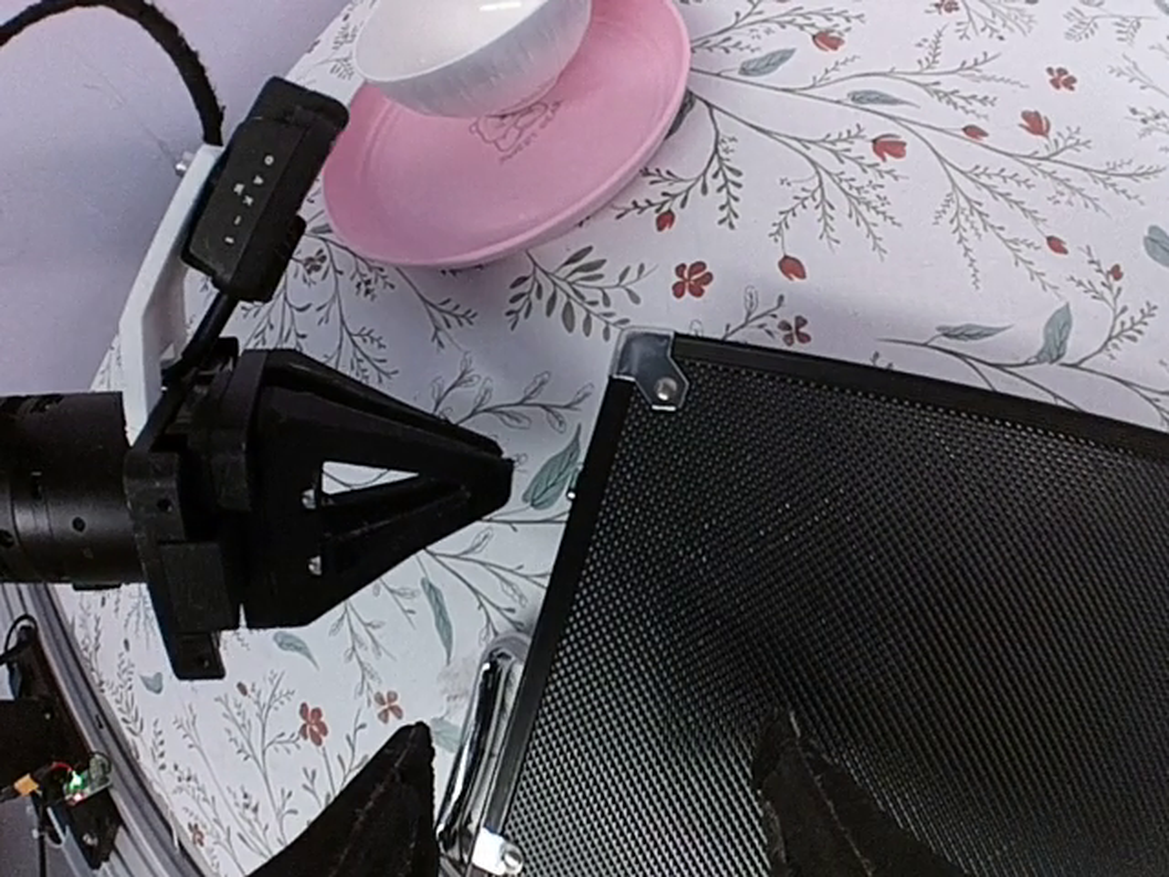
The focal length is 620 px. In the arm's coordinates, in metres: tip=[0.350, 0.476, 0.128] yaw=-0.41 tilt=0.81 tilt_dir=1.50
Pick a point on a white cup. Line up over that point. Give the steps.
White cup: pixel (464, 59)
Going straight down, the gripper lands at: (661, 715)
Error right in the image: about -0.062 m
Error up in the image: about 0.233 m
Image right, in the arm's axes = (cos(yaw), sin(yaw)) = (cos(-0.41), sin(-0.41)) = (0.917, -0.399)
Image up, in the arm's axes = (-sin(yaw), cos(yaw)) = (0.399, 0.917)
Move = error right * image right + error up * image up = -0.062 * (0.917, -0.399) + 0.233 * (0.399, 0.917) = (0.036, 0.238) m
Goal = tip + move = (0.350, 0.476) + (0.036, 0.238) = (0.386, 0.714) m
Length of the move = sqrt(0.036^2 + 0.238^2) = 0.241 m
Lined up to begin with (within 0.02 m)? 0.241 >= 0.02, so no
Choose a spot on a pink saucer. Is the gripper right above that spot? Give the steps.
Pink saucer: pixel (424, 190)
Going straight down, the gripper lands at: (661, 715)
Error right in the image: about -0.119 m
Error up in the image: about 0.229 m
Image right, in the arm's axes = (cos(yaw), sin(yaw)) = (cos(-0.41), sin(-0.41)) = (0.917, -0.399)
Image up, in the arm's axes = (-sin(yaw), cos(yaw)) = (0.399, 0.917)
Move = error right * image right + error up * image up = -0.119 * (0.917, -0.399) + 0.229 * (0.399, 0.917) = (-0.018, 0.257) m
Goal = tip + move = (0.350, 0.476) + (-0.018, 0.257) = (0.332, 0.733) m
Length of the move = sqrt((-0.018)^2 + 0.257^2) = 0.258 m
Lined up (within 0.02 m)? 0.258 >= 0.02, so no
